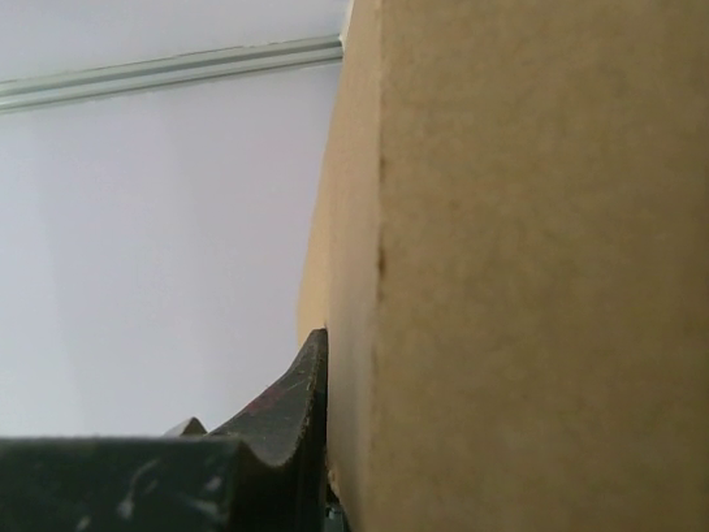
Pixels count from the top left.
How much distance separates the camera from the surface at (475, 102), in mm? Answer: 58mm
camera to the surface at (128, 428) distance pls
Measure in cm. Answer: 66.4cm
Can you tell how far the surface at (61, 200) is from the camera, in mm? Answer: 690mm
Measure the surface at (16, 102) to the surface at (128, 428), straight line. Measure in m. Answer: 0.470m
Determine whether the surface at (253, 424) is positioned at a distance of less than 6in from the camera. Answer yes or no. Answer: yes
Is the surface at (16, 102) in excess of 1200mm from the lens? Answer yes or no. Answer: no
